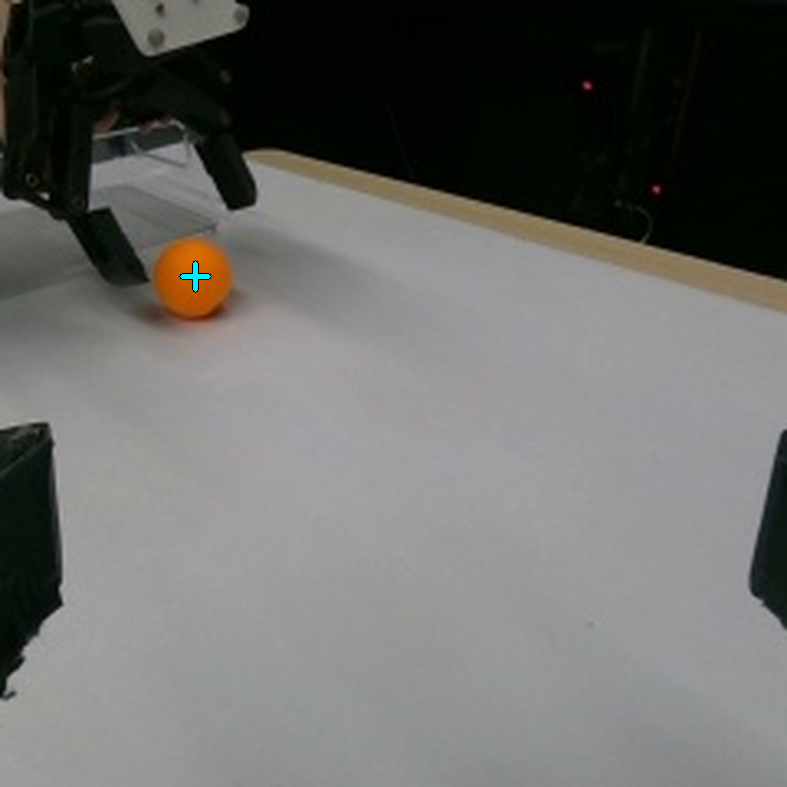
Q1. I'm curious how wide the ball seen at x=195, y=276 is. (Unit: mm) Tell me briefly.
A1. About 40 millimetres, judging by the image.

